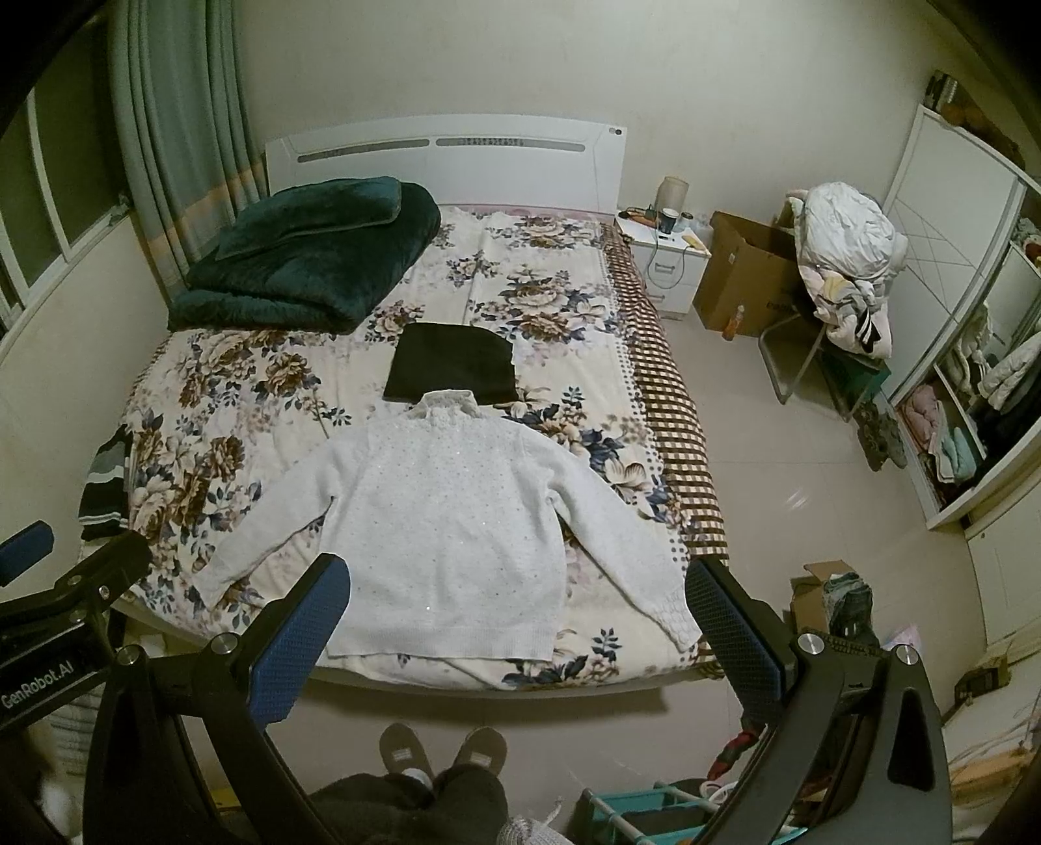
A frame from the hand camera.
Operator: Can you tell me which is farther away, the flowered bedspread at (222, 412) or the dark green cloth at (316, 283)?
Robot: the dark green cloth
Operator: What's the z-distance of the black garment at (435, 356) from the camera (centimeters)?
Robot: 94.5 cm or so.
